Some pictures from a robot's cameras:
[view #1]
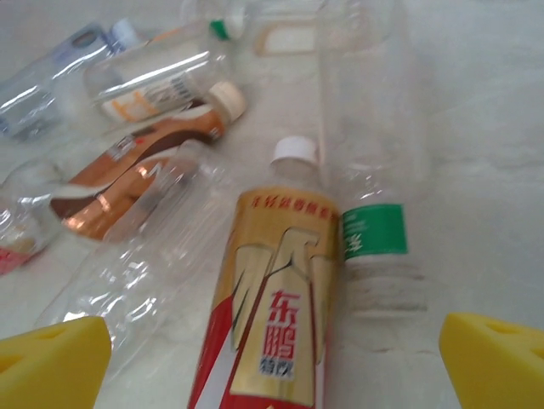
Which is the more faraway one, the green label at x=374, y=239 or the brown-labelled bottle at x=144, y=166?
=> the brown-labelled bottle
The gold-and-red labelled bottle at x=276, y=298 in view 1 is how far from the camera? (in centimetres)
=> around 16 cm
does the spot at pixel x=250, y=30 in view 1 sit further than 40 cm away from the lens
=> no
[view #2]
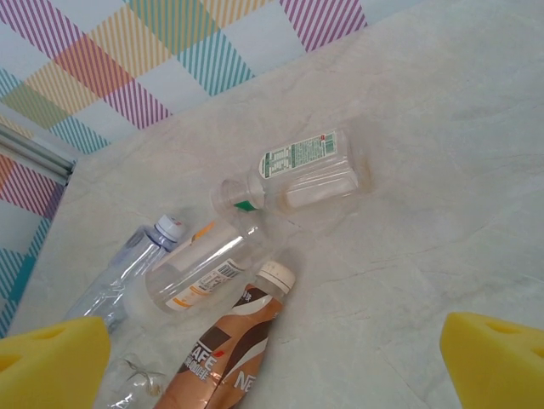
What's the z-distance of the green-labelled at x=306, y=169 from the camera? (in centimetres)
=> around 29 cm
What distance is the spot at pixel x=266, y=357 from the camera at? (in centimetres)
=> around 29 cm
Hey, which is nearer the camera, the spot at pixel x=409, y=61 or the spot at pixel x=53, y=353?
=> the spot at pixel x=53, y=353
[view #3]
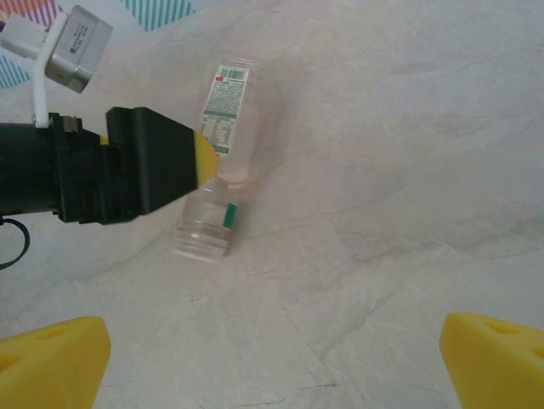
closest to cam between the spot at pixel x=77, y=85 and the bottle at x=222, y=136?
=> the spot at pixel x=77, y=85
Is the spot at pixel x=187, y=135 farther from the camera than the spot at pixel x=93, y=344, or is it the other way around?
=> the spot at pixel x=187, y=135
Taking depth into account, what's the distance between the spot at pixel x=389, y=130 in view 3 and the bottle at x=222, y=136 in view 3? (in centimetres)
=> around 13 cm
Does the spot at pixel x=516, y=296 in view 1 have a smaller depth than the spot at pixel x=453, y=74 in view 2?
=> yes
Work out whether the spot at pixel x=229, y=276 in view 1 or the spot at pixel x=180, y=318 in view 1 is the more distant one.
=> the spot at pixel x=180, y=318 in view 1
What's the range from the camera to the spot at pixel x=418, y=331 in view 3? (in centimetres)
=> around 20 cm
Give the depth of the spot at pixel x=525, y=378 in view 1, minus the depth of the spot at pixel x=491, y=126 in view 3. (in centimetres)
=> -17 cm
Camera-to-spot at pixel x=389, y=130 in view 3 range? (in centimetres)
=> around 26 cm
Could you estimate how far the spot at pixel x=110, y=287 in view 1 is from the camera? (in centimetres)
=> around 26 cm
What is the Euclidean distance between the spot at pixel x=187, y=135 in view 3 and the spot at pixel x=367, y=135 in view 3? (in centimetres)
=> around 14 cm
